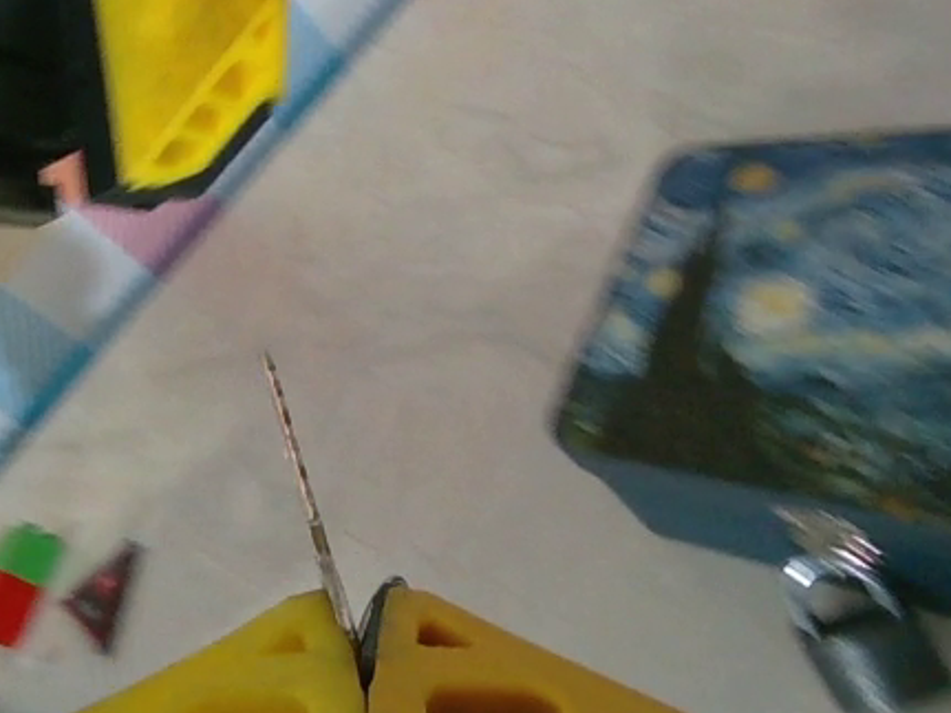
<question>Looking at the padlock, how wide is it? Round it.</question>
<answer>0.03 meters</answer>
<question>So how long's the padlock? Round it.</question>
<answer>0.05 meters</answer>
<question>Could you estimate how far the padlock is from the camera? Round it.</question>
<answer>0.24 meters</answer>
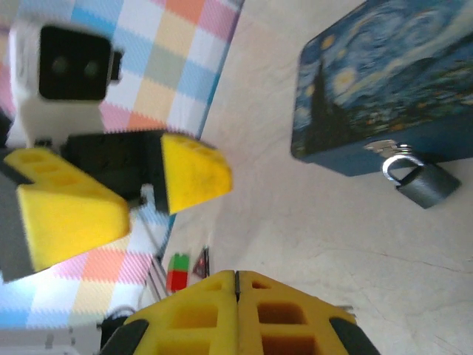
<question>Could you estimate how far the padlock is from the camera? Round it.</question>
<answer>0.21 meters</answer>
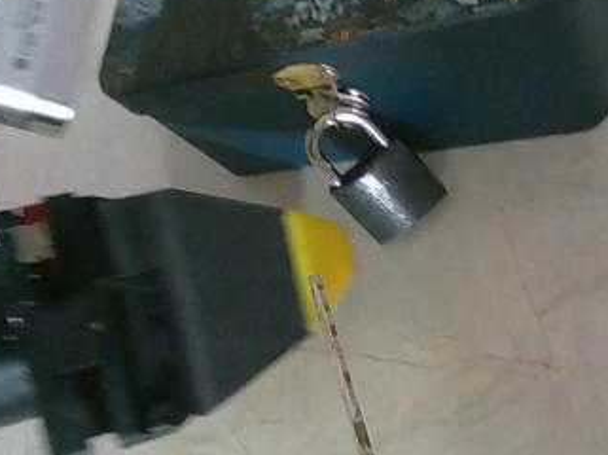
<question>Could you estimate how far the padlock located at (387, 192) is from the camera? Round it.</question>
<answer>0.26 meters</answer>
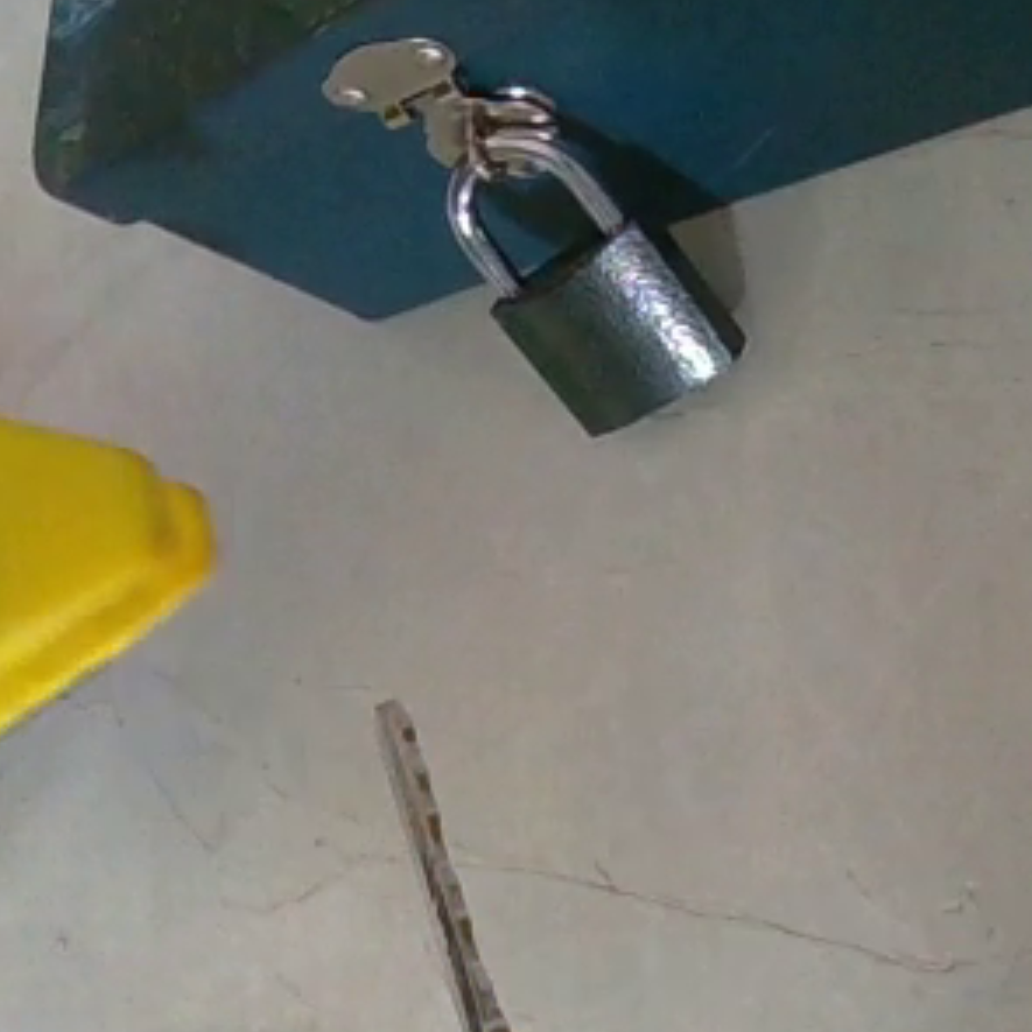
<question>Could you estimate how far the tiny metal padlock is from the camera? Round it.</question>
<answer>0.22 meters</answer>
